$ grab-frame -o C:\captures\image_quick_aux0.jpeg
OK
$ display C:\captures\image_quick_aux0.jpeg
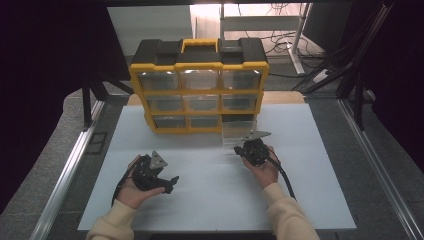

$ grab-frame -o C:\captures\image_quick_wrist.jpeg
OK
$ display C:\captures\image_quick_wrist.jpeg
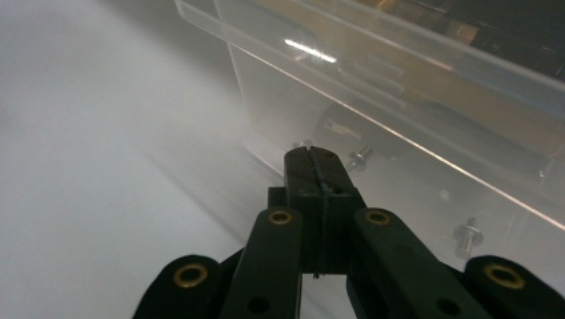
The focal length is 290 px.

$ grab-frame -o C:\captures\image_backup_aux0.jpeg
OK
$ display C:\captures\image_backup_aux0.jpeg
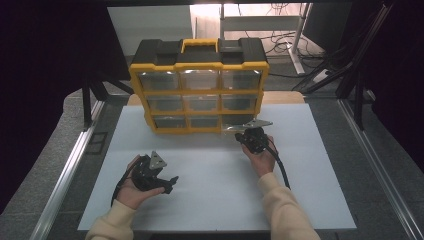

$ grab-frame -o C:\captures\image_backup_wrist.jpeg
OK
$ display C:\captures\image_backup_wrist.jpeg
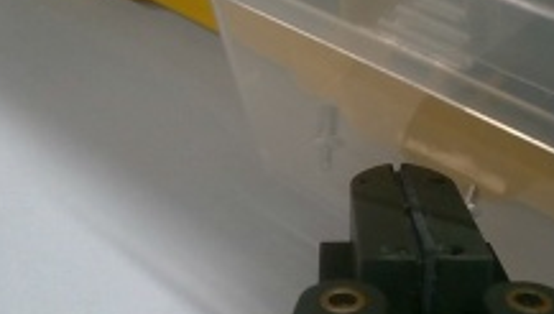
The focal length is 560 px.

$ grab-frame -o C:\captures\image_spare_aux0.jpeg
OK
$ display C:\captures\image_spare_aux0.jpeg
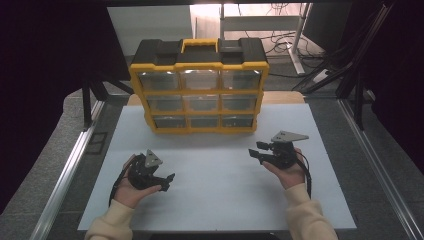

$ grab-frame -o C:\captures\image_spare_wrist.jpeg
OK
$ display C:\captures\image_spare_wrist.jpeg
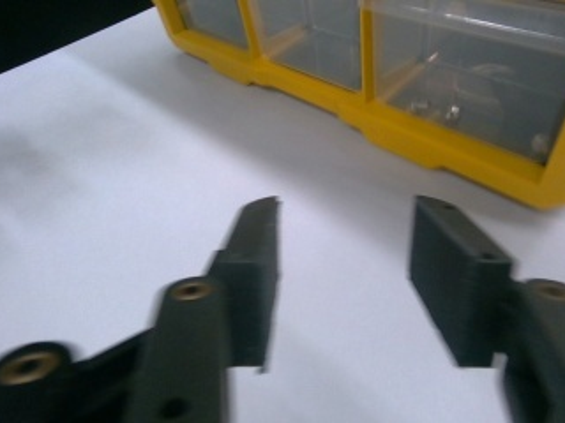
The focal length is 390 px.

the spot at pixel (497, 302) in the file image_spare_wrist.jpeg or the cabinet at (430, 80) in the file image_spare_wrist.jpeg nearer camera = The spot at pixel (497, 302) in the file image_spare_wrist.jpeg
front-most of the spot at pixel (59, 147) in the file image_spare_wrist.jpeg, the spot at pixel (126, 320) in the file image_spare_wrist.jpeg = The spot at pixel (126, 320) in the file image_spare_wrist.jpeg
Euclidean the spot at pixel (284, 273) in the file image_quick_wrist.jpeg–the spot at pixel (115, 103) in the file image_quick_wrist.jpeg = 17cm
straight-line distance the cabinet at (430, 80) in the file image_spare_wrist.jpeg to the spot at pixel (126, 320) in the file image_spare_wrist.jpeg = 21cm
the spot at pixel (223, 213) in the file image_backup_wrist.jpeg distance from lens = 18cm
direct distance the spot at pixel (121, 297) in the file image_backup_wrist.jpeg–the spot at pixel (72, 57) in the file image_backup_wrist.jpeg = 11cm
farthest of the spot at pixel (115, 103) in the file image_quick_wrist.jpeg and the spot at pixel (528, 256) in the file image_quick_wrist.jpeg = The spot at pixel (115, 103) in the file image_quick_wrist.jpeg
